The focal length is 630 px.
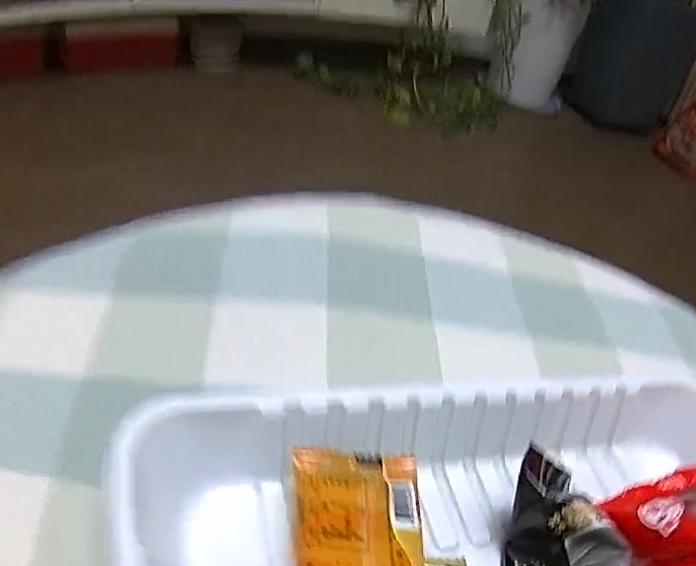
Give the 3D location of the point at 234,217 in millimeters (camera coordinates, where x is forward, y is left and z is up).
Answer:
(372, 67, 40)

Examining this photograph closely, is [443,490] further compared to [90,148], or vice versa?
[90,148]

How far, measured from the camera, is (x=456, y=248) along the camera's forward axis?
0.384 meters

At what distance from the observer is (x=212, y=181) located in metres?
1.281

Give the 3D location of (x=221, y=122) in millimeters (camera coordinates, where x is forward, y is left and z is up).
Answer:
(1505, 310, 407)

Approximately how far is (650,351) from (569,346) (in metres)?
0.058

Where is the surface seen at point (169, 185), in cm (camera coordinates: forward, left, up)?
(124.5, 36.2, 21.0)

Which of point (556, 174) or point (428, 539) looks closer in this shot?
point (428, 539)

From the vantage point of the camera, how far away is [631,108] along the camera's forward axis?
1.993 metres

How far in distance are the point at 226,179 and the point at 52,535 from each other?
1147 millimetres

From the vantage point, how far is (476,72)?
2.021 metres

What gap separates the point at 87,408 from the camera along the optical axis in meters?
0.245

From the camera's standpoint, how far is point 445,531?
22.7cm

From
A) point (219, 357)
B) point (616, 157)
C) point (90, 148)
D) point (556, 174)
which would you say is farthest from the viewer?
point (616, 157)

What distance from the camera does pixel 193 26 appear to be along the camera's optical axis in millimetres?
1683

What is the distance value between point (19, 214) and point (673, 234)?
61.98 inches

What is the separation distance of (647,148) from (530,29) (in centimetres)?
61.6

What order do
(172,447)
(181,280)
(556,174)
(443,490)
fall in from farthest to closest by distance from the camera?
(556,174)
(181,280)
(443,490)
(172,447)

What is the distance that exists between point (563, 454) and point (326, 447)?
114 mm

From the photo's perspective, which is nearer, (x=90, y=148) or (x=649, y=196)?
(x=90, y=148)

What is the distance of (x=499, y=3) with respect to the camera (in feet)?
5.889

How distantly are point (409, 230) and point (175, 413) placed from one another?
220mm

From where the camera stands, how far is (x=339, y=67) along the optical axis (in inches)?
74.50
